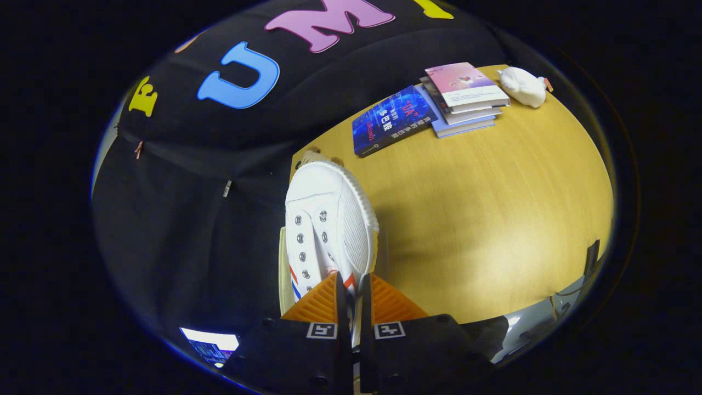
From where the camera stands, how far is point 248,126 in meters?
0.667

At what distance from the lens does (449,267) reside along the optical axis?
30.7 cm

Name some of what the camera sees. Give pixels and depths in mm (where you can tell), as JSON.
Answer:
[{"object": "dark blue book", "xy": [390, 119], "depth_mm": 448}, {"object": "wooden table", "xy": [493, 230], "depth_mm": 270}, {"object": "white canvas shoe", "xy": [328, 219]}, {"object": "lit screen", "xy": [211, 344]}]

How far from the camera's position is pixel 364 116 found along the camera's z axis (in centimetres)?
54.3

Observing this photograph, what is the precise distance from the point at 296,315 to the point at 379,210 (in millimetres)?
393

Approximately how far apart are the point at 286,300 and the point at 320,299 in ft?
1.236

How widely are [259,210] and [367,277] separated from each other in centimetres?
110.0

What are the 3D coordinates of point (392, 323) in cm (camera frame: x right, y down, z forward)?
(1.7, 6.4, 6.5)

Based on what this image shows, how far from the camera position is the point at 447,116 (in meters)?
0.337

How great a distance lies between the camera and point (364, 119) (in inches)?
21.08

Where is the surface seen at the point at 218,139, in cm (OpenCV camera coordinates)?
(-72.9, -39.4, 68.1)

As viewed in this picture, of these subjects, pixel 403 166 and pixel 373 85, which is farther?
pixel 373 85

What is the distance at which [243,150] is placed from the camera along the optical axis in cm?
82.8

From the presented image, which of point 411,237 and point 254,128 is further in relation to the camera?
point 254,128

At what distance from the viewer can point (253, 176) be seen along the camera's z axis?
101.0 centimetres

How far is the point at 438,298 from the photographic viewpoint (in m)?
0.295

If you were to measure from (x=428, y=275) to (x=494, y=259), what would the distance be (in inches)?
5.77

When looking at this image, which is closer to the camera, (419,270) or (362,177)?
(419,270)
